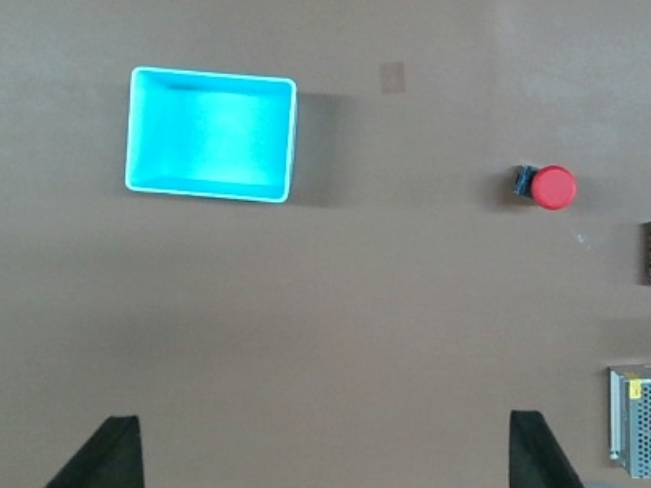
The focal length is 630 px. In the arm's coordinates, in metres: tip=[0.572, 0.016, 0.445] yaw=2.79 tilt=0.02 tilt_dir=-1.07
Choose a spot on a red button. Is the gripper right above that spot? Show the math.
Red button: pixel (552, 188)
Spot straight below the gripper: (366, 222)
Gap right in the image: about 0.161 m
Gap up in the image: about 0.037 m
Image right, in the arm's axes = (cos(yaw), sin(yaw)) = (cos(2.79), sin(2.79)) = (-0.939, 0.344)
Image up, in the arm's axes = (-sin(yaw), cos(yaw)) = (-0.344, -0.939)
Move = gap right * image right + gap up * image up = 0.161 * (-0.939, 0.344) + 0.037 * (-0.344, -0.939) = (-0.164, 0.021) m
Goal = tip + move = (0.572, 0.016) + (-0.164, 0.021) = (0.408, 0.037) m
Length of the move = sqrt((-0.164)^2 + 0.021^2) = 0.165 m
Lined up (within 0.02 m)? 0.165 >= 0.02, so no
